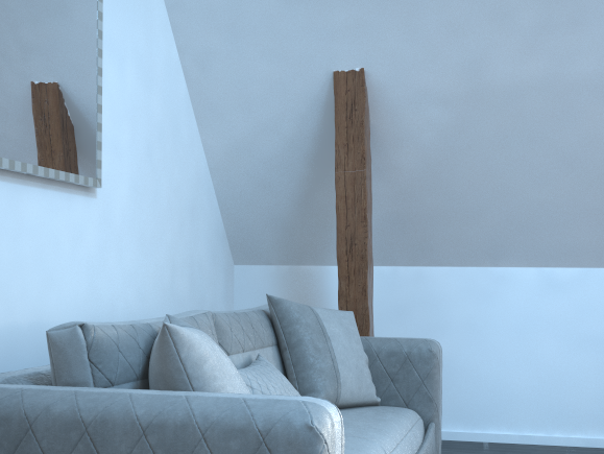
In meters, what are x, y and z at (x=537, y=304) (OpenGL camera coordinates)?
(1.26, -0.41, -4.91)

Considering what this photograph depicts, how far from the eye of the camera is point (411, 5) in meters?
4.17

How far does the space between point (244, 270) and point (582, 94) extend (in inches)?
83.7

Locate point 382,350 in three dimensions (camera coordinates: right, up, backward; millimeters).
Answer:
(357, -547, -4077)

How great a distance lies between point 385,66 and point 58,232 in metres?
1.77

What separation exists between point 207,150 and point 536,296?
1916 millimetres

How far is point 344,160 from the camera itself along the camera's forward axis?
14.7 feet

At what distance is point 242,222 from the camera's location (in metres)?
5.15

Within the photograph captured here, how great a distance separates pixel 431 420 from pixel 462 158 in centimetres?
135

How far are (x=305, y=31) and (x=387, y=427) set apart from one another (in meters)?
1.93

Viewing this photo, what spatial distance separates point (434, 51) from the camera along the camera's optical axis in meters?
4.29

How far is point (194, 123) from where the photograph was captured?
4769 mm

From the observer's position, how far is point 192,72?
462cm

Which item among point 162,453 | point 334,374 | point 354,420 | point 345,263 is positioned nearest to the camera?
point 162,453

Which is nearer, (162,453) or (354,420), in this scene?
(162,453)

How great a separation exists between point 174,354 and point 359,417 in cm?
146

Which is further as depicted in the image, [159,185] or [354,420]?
[159,185]

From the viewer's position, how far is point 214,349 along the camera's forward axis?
236 centimetres

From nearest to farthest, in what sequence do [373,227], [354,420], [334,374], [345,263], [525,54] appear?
[354,420] → [334,374] → [525,54] → [345,263] → [373,227]

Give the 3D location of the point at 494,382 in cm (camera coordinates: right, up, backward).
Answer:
(105, -84, -494)

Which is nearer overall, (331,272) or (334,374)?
(334,374)

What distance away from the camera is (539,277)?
16.1 ft

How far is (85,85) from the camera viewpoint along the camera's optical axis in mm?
3579
